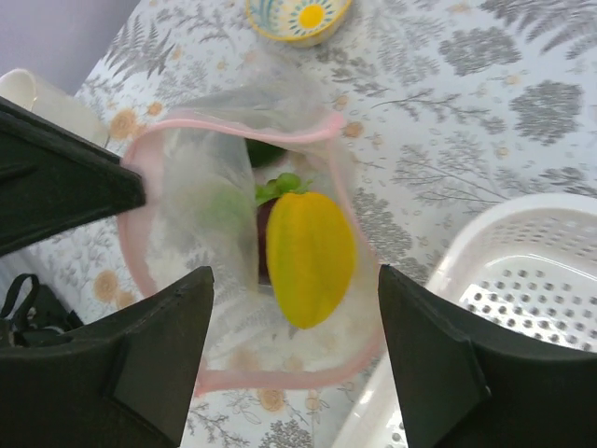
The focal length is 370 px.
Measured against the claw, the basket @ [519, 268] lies right.
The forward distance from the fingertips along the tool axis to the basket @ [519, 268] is 0.094m.
